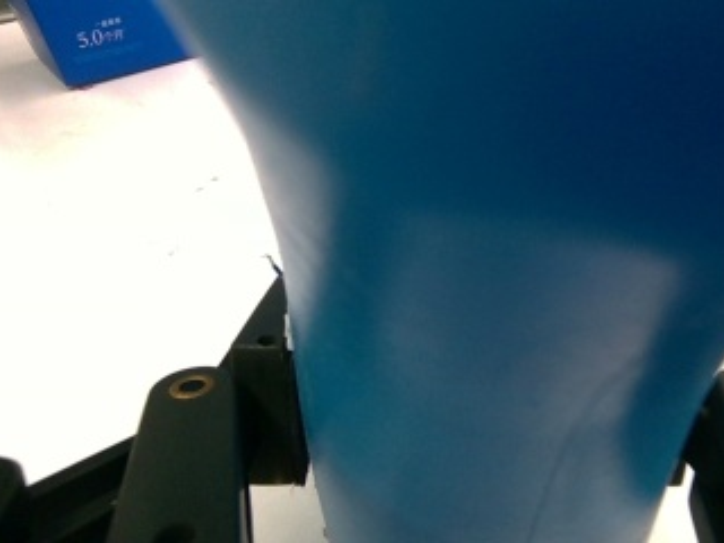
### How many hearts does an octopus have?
Three.

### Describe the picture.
A large, smooth blue object fills much of the close-up view between black gripper parts, with a white surface and part of a printed box behind it.

### Please report the distance between the lens and pixel x=148, y=338.
about 20.5 centimetres

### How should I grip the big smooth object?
Gently, from both sides, without squeezing hard.

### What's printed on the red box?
The box is blue; it reads 5.0 and some Chinese characters.

